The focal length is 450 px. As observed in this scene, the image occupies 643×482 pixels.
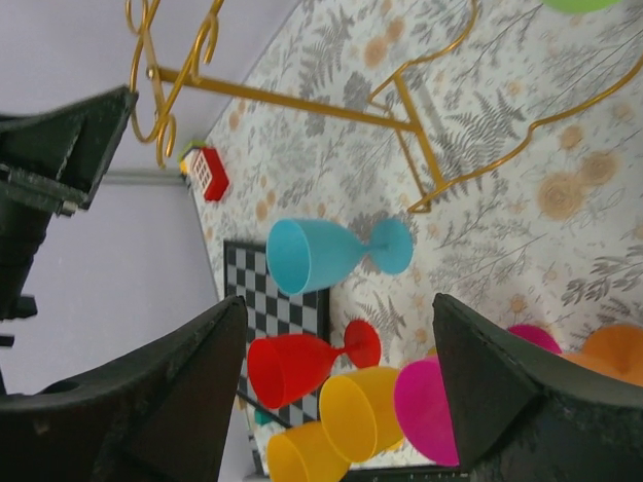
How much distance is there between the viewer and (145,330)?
0.969 m

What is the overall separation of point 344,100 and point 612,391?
62.3 cm

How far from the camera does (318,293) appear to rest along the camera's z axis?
26.82 inches

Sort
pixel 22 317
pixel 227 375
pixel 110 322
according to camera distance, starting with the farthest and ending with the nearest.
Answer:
pixel 110 322, pixel 22 317, pixel 227 375

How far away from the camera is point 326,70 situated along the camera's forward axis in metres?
0.671

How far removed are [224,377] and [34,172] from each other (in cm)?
26.9

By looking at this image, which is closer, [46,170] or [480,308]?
[46,170]

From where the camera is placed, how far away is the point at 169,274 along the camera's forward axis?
1.052 m

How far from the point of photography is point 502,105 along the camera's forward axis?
0.459 meters

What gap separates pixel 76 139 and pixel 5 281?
0.122m

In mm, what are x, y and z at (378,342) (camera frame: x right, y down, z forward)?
(80, 143, 619)

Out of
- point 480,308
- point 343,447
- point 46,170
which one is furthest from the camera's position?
point 480,308

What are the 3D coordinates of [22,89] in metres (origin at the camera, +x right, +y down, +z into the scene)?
(-0.490, -0.248, 0.748)

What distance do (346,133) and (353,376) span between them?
0.362 meters

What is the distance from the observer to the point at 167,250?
107.2 centimetres

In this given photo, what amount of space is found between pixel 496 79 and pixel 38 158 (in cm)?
42.4

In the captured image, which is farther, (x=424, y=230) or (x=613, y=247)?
(x=424, y=230)

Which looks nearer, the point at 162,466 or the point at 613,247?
the point at 162,466

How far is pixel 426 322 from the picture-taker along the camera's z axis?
552 millimetres

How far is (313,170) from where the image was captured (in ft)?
2.323

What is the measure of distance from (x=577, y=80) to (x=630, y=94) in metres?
0.048

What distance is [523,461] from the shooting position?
0.072 meters

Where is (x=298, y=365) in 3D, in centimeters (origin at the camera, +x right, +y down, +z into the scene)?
(-2.6, 14.7, 52.5)
